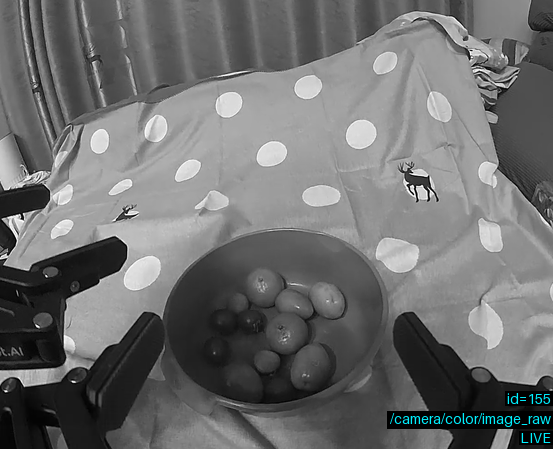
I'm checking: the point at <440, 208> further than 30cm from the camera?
yes
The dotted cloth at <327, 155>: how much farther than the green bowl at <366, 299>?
about 31.5cm
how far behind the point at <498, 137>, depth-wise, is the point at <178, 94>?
about 19.0cm
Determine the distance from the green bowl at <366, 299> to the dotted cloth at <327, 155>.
about 38.4cm
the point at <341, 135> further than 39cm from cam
yes
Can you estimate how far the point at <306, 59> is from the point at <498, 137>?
about 76.7cm
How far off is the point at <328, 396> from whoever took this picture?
about 16.5cm
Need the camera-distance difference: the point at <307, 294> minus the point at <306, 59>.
about -64.0cm
